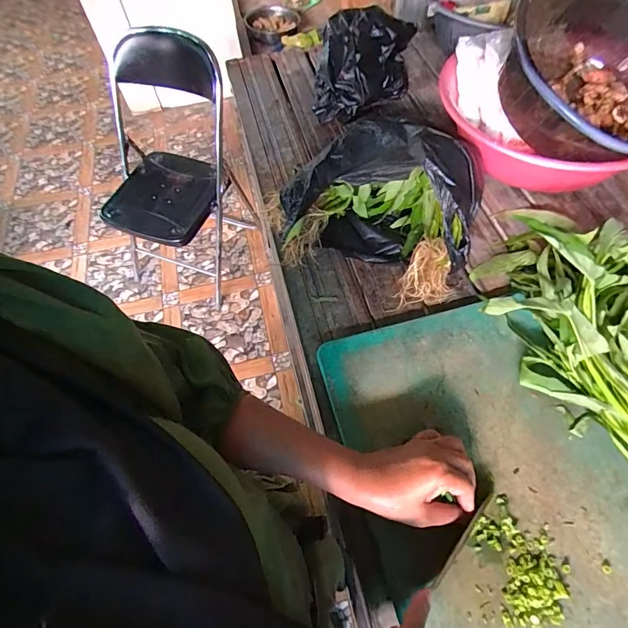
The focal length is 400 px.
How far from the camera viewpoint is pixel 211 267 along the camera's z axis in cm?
177.5

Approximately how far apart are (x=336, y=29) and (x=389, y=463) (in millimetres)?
718

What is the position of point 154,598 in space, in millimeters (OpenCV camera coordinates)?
(-75, 133, 188)

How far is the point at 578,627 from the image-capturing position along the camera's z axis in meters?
0.364

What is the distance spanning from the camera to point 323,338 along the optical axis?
0.545 meters

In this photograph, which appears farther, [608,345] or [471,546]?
[608,345]

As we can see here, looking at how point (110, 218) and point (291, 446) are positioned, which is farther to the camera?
point (110, 218)

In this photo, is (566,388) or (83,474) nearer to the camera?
(83,474)

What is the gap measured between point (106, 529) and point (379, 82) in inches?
31.03

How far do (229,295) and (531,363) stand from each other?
1380 mm

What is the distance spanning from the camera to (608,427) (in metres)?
0.444

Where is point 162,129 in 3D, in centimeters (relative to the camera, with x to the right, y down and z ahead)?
(-89.4, -109.1, 238.6)

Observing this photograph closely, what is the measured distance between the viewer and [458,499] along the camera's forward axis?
1.289 ft

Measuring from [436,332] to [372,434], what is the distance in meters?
0.159

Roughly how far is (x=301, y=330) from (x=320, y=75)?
0.494 metres

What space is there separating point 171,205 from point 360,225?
1063 millimetres

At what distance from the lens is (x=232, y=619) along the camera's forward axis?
219 millimetres

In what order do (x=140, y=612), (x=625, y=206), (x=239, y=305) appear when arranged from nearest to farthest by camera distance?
(x=140, y=612) < (x=625, y=206) < (x=239, y=305)

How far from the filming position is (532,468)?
0.435 m

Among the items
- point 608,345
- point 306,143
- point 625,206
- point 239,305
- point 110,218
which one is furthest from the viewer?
point 239,305

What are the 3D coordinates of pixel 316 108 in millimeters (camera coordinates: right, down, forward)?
(4, -390, 764)

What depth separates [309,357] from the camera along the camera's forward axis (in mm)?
529

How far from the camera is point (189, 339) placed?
41.8 cm
